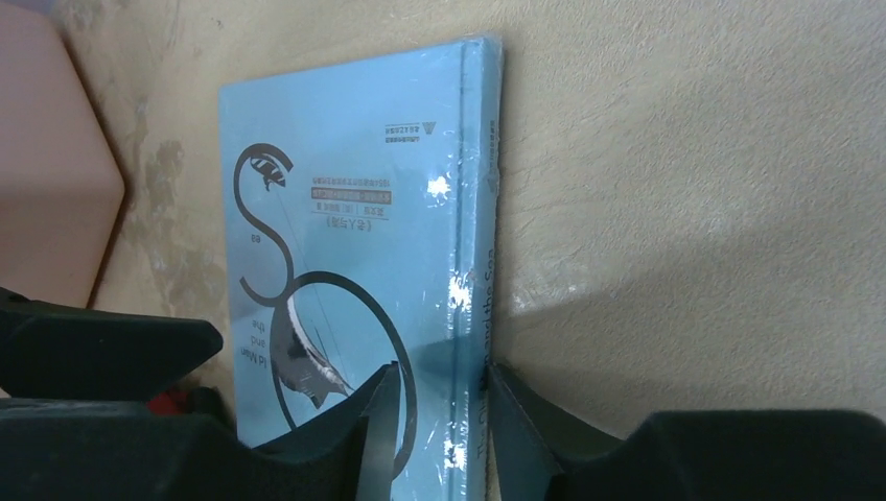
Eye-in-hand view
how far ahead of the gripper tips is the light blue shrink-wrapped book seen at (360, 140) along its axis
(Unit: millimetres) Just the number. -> 62
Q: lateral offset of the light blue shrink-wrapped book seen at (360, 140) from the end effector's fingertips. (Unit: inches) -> 1.1 to the left
